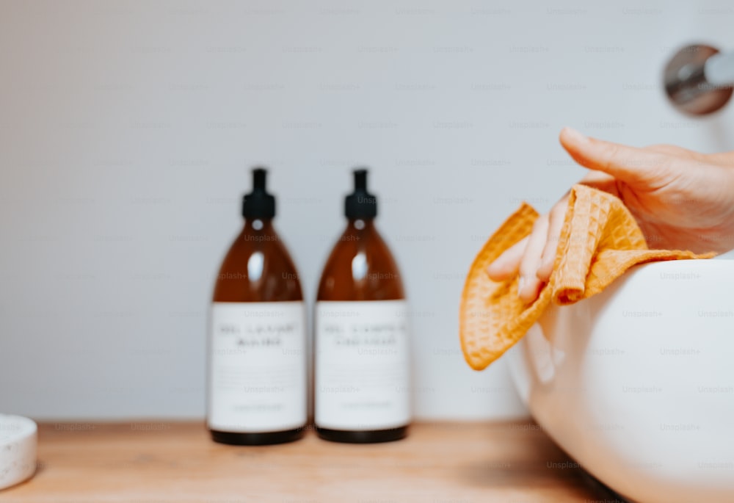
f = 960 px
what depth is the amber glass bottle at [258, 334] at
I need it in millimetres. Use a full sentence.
The camera sees the amber glass bottle at [258, 334] at a depth of 675mm.
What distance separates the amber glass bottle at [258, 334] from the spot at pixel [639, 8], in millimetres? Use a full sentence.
The amber glass bottle at [258, 334] and the spot at pixel [639, 8] sit about 422mm from each other.
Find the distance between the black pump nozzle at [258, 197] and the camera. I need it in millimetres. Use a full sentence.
The depth of the black pump nozzle at [258, 197] is 705mm.
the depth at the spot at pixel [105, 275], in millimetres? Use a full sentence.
The depth of the spot at pixel [105, 275] is 776mm.
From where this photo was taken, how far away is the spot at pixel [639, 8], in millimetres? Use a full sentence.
The depth of the spot at pixel [639, 8] is 802mm.
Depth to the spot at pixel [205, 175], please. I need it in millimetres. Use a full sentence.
The camera is separated from the spot at pixel [205, 175] by 781mm.
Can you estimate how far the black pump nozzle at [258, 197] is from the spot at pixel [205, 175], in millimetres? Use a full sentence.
The 3D distance between the spot at pixel [205, 175] and the black pump nozzle at [258, 197] comes to 94mm.
